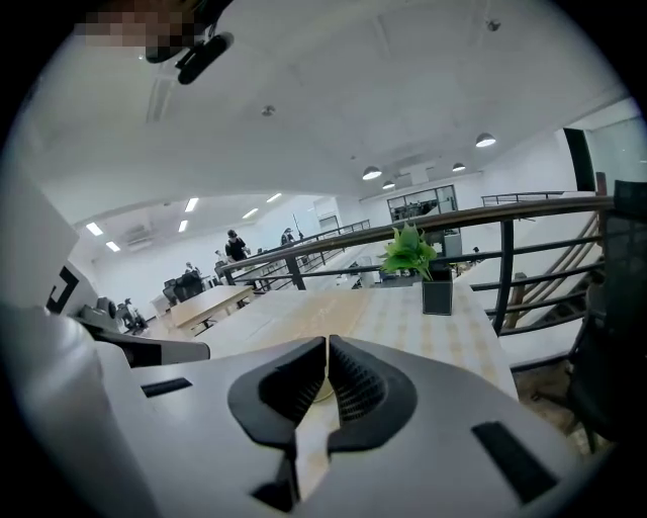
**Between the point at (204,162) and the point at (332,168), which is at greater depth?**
In terms of distance to the camera, between the point at (204,162) and the point at (332,168) the larger belongs to the point at (332,168).

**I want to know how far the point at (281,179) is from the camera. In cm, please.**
Seen from the camera, the point at (281,179) lies at a depth of 289 centimetres.

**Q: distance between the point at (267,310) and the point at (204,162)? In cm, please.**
The point at (267,310) and the point at (204,162) sit about 243 centimetres from each other.

